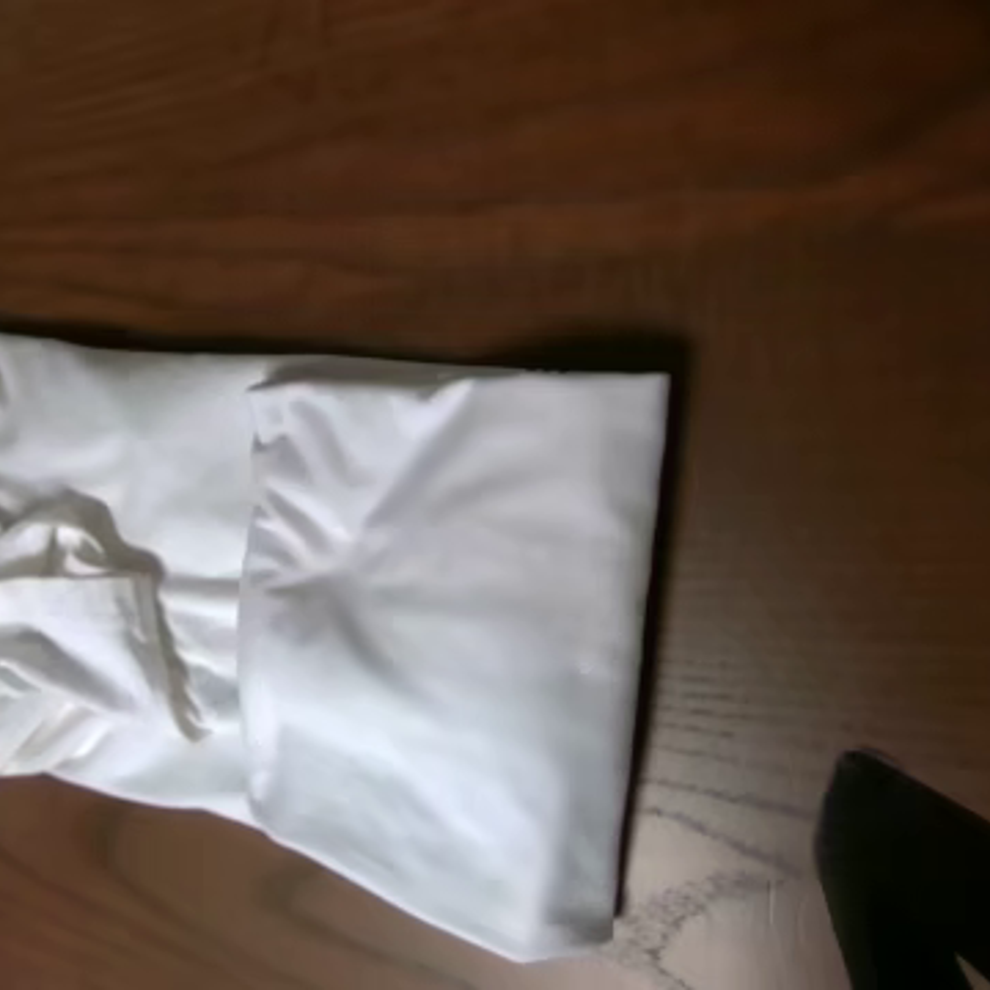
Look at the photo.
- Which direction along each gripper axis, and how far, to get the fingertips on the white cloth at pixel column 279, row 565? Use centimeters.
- 3.9 centimeters left, then 8.4 centimeters down, then 20.4 centimeters forward
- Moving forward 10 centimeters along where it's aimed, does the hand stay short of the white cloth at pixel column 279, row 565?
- yes
